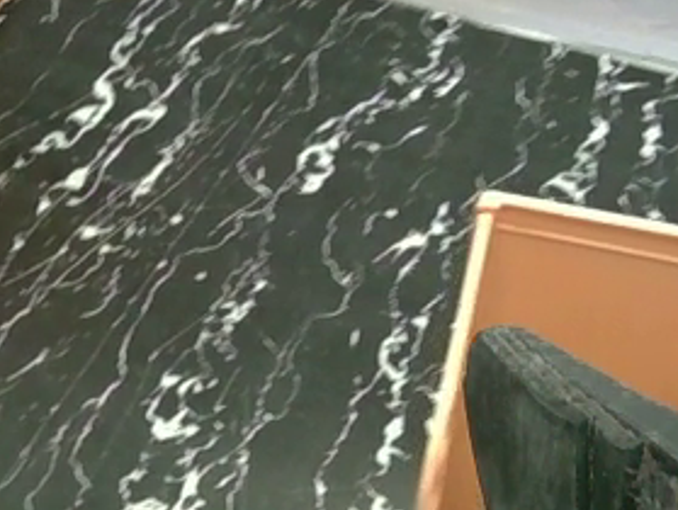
Q: Given 120 centimetres, is the spot at pixel (557, 10) nearer the camera than that?
A: Yes.
Q: What's the distance to the spot at pixel (324, 125) from the camera position? (Unit: centimetres) No need to be exact. Write numbers in words.
A: Sixty-five centimetres.
Q: what depth is the spot at pixel (402, 190) at
(Unit: centimetres) No need to be exact. Write numbers in words.
A: Sixty-two centimetres.
